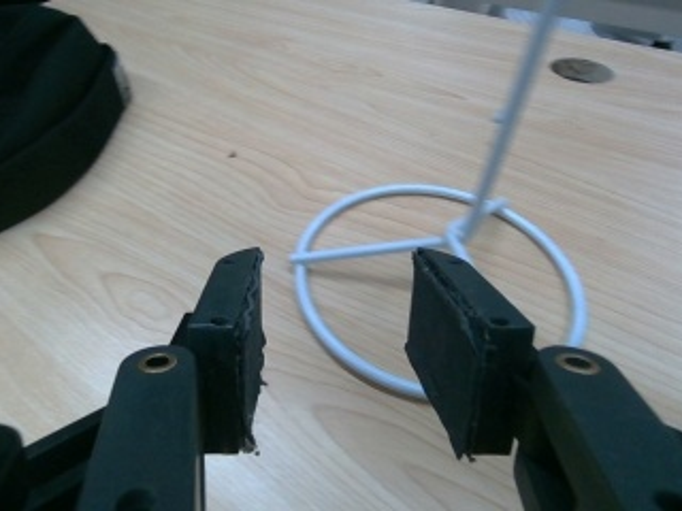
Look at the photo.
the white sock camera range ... not found
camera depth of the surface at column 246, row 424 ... 0.08m
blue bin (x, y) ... not in the image
